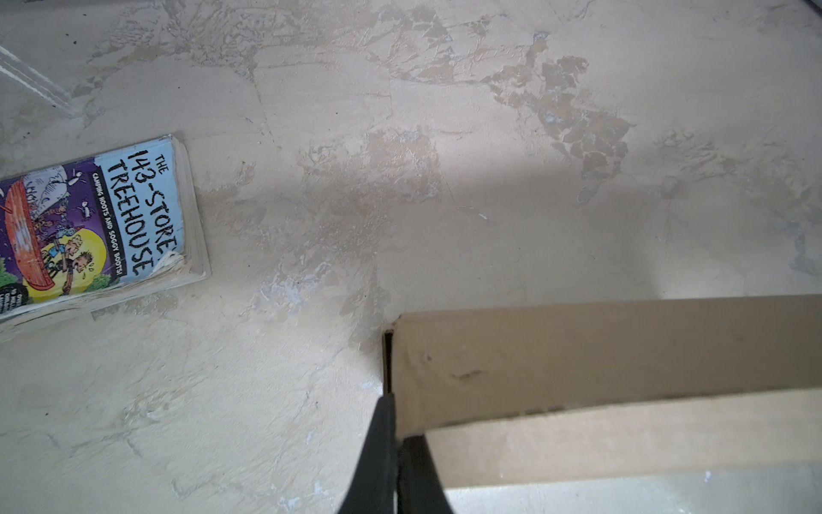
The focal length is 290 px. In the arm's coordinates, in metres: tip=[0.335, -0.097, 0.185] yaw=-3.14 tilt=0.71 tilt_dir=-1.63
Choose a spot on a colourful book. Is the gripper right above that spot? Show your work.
Colourful book: at (93, 223)
Where the gripper would land: (380, 357)
Offset right in the picture ≈ -0.243 m
Offset up in the picture ≈ 0.104 m
Picture right, in the arm's axes = (cos(yaw), sin(yaw)) = (cos(-3.14), sin(-3.14)) = (-1.000, -0.002)
Picture up, in the arm's axes = (-sin(yaw), cos(yaw)) = (0.002, -1.000)
Move = offset right × picture right + offset up × picture up = -0.243 × (-1.000, -0.002) + 0.104 × (0.002, -1.000) = (0.243, -0.104) m
Goal = tip + move = (0.335, -0.097) + (0.243, -0.104) = (0.578, -0.201) m
Length of the move = √(0.243² + (-0.104)²) = 0.264 m
Lined up (within 0.02 m)? 0.264 ≥ 0.02, so no
